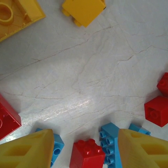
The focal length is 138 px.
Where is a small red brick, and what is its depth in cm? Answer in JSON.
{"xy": [88, 154], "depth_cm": 16.4}
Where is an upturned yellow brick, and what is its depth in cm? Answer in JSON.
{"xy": [4, 18], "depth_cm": 10.8}
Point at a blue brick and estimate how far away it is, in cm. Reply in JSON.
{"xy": [111, 141], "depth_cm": 17.6}
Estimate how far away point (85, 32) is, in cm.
15.8
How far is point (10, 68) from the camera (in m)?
0.131
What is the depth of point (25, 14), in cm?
10.7
